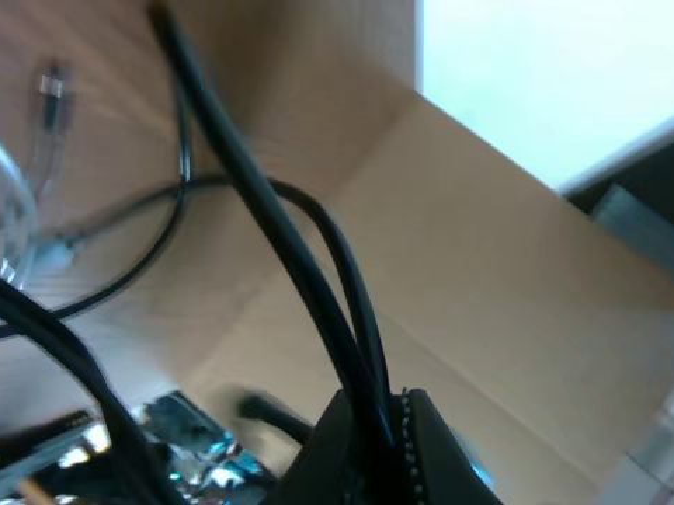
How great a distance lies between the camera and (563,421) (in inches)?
33.63

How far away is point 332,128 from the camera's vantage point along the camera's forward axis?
70.2 centimetres

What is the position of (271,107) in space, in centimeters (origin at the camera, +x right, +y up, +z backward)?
(-7.0, 15.9, -50.8)

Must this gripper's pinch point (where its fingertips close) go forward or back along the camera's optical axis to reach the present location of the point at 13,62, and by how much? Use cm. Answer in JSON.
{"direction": "forward", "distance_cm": 16.5}

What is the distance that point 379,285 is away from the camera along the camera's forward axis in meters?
0.953

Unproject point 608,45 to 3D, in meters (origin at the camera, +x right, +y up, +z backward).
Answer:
(0.294, 0.225, -0.465)

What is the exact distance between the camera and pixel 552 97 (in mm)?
628

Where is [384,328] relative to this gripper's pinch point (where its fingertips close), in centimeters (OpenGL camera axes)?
(9.1, -12.5, -85.1)

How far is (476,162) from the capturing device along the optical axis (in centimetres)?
93.0

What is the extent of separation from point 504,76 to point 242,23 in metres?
0.449

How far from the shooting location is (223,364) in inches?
39.83

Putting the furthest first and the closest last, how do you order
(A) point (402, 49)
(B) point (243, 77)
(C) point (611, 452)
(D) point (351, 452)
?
(C) point (611, 452) → (A) point (402, 49) → (B) point (243, 77) → (D) point (351, 452)

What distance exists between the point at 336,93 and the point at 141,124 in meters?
0.319

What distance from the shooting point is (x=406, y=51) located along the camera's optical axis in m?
0.728

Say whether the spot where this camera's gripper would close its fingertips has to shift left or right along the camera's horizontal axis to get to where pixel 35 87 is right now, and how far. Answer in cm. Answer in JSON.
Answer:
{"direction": "left", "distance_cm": 18.1}

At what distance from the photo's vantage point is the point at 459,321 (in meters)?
0.913

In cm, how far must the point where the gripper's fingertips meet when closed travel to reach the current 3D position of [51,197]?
33.7

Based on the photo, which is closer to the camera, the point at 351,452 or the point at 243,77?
the point at 351,452

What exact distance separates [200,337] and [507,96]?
688 mm

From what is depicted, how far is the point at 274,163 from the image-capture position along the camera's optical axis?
615 mm

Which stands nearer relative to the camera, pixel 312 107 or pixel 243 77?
pixel 243 77

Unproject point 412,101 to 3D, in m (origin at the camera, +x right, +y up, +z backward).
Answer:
(0.162, 0.322, -0.963)

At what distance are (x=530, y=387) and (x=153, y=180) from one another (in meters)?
0.782

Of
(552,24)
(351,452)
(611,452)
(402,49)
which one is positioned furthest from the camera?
(611,452)

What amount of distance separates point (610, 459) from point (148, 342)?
858 millimetres

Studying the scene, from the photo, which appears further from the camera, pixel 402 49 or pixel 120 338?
pixel 402 49

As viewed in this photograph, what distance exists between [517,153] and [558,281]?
269 mm
